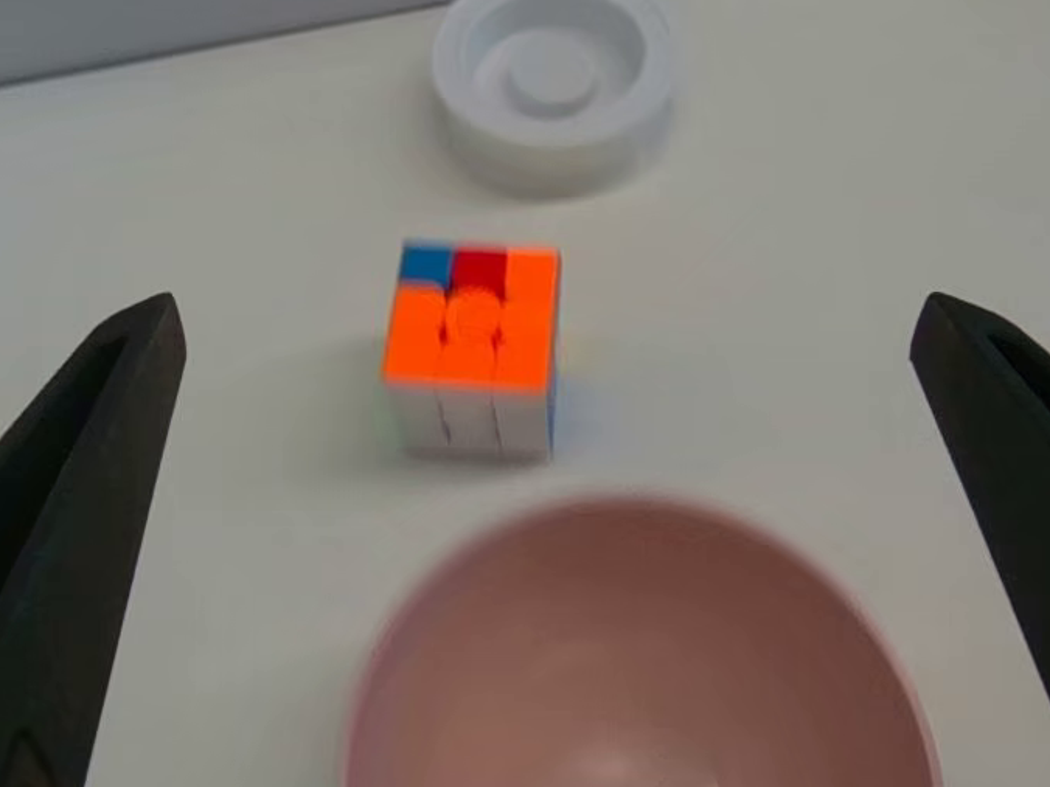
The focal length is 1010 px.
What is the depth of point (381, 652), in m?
0.267
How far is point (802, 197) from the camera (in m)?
0.423
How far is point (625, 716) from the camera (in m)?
0.315
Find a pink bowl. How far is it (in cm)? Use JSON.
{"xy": [642, 710], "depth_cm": 31.5}
